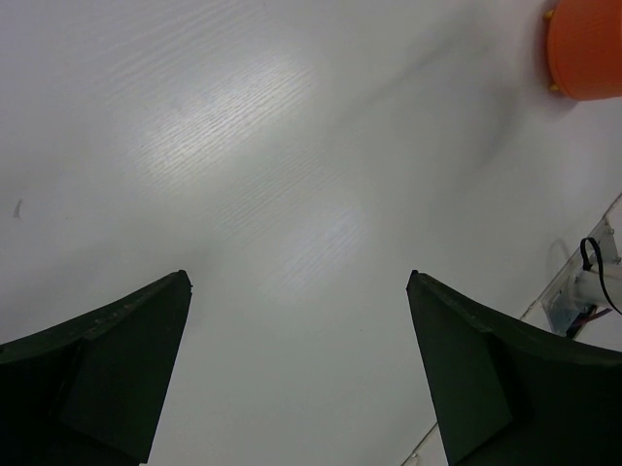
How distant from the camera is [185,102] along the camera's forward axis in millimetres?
289

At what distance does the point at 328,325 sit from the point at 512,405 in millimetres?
313

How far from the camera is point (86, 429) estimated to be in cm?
8.4

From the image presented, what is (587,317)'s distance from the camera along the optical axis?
599 mm

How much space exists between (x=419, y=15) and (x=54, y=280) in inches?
15.92

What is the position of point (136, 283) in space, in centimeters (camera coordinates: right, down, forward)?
(-13.6, 3.9, 28.9)

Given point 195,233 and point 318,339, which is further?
point 318,339

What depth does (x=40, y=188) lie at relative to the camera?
9.92 inches

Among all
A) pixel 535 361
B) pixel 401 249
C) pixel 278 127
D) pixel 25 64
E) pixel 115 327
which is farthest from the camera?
pixel 401 249

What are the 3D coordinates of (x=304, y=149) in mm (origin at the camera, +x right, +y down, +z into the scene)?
(-9, -75, 343)

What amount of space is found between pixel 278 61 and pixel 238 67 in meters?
0.036

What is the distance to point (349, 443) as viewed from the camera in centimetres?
41.2

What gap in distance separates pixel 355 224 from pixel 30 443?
32.7cm

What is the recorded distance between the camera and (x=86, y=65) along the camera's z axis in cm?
25.5

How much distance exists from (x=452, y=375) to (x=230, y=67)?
282 mm

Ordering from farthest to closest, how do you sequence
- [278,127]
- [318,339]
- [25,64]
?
[318,339]
[278,127]
[25,64]

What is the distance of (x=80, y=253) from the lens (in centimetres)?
26.8

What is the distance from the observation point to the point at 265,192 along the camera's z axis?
1.083ft

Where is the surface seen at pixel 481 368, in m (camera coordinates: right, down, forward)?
(0.038, 0.031, 0.086)

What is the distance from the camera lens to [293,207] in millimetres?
344

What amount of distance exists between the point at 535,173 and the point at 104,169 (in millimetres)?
514

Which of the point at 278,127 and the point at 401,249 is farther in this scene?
the point at 401,249
